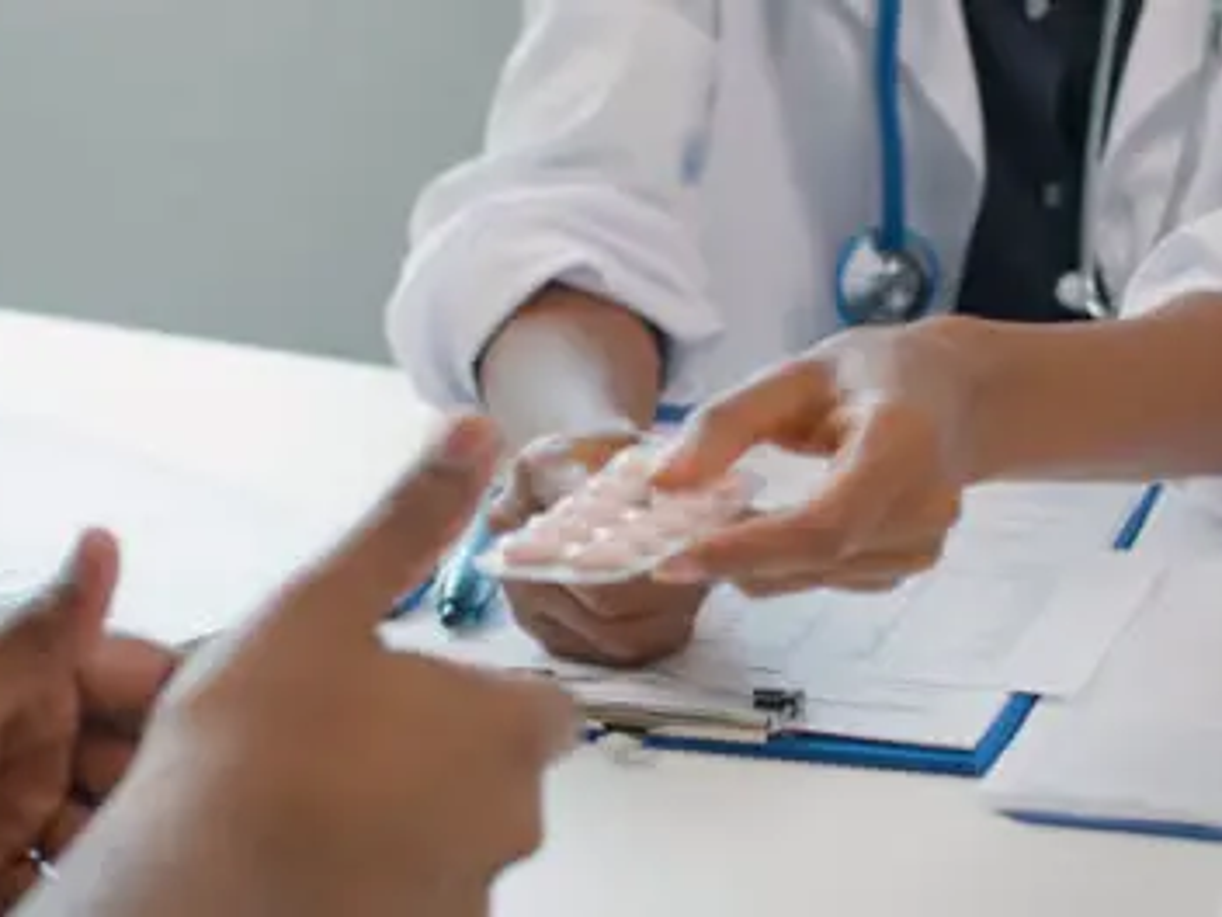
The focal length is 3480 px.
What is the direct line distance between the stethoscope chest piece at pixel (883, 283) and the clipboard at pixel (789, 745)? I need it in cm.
Somewhere around 49.9 cm.
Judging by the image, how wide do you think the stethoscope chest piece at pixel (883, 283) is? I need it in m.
About 0.047 m.
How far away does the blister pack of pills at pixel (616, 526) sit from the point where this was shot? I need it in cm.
129.8 cm or so.
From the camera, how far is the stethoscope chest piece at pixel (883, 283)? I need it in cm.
About 175.4 cm from the camera.
